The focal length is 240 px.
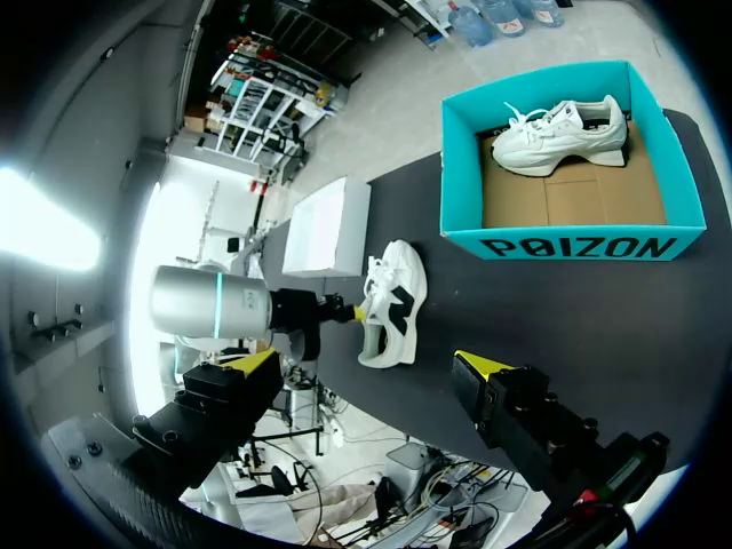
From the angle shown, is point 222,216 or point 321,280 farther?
point 222,216

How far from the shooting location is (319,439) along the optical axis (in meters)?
1.991

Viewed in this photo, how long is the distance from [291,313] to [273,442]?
334.7 cm

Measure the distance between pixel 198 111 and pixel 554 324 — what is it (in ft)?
17.200

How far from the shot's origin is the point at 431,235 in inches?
21.26

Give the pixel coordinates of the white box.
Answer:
(332, 223)

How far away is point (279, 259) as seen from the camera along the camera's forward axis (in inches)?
49.48

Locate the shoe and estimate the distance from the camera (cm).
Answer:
(392, 309), 49.6 cm

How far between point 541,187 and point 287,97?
12.362ft

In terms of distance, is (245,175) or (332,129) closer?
(332,129)

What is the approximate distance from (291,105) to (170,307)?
440.1 centimetres

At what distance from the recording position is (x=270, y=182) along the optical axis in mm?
4700

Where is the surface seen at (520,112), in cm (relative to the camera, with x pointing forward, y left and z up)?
(32.8, -29.8, 30.7)

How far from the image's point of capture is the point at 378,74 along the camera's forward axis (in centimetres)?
235.5

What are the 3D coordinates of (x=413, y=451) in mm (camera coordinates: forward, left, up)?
(1039, -248, -994)

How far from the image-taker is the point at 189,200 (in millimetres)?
3682

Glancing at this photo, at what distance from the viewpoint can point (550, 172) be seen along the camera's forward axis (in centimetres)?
32.4

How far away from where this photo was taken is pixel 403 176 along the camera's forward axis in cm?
64.3

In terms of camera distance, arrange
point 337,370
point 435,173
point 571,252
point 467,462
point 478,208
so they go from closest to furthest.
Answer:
point 571,252 → point 478,208 → point 435,173 → point 337,370 → point 467,462
